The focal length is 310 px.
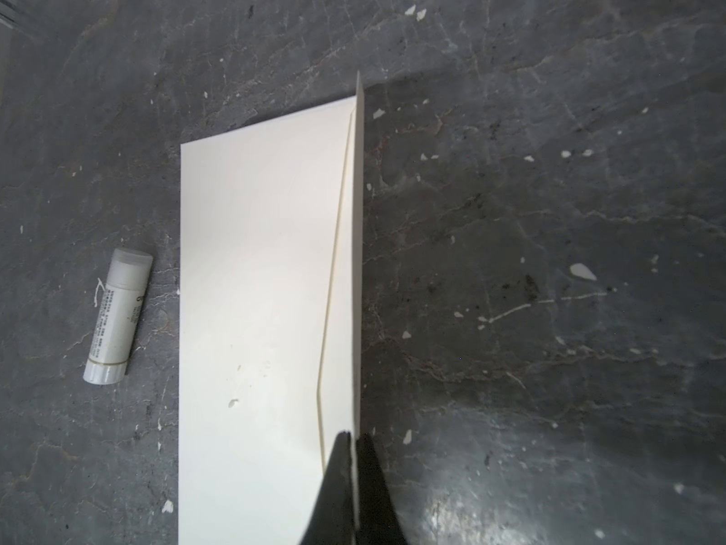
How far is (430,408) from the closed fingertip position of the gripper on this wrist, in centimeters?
6.1

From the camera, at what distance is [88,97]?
1.045ft

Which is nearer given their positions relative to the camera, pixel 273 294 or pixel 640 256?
pixel 640 256

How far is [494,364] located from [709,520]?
76mm

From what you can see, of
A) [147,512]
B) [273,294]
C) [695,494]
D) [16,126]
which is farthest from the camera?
[16,126]

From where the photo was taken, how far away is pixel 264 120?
0.672 feet

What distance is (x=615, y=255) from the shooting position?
0.397 feet

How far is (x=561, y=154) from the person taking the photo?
131 millimetres

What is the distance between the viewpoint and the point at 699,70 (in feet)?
0.38

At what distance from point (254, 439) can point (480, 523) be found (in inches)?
4.63

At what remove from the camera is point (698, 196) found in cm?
11.3

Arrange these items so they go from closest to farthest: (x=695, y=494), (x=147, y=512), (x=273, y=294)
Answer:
(x=695, y=494), (x=273, y=294), (x=147, y=512)

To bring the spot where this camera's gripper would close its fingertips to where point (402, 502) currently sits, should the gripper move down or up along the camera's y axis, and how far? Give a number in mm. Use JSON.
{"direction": "down", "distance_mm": 52}

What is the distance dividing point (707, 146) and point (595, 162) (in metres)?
0.03

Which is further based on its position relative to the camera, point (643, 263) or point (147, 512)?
point (147, 512)

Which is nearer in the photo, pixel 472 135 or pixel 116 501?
pixel 472 135

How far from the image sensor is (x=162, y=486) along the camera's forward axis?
0.21 meters

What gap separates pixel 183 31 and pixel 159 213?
0.15 meters

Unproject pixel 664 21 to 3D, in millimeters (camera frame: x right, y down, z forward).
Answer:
(116, -90, 121)

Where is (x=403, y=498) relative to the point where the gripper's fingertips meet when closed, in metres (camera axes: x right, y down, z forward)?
(0.022, 0.050, 0.051)

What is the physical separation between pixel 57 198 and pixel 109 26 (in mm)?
181

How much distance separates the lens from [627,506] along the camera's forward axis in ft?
0.37

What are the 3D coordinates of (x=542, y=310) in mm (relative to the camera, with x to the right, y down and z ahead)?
(74, 15, 129)

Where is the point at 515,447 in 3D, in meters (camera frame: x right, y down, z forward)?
(0.063, 0.068, 0.128)

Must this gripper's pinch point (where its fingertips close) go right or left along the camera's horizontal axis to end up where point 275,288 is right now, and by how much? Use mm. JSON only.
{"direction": "left", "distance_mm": 46}

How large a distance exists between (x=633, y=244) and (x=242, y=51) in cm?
25.9

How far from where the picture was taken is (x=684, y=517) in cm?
10.7
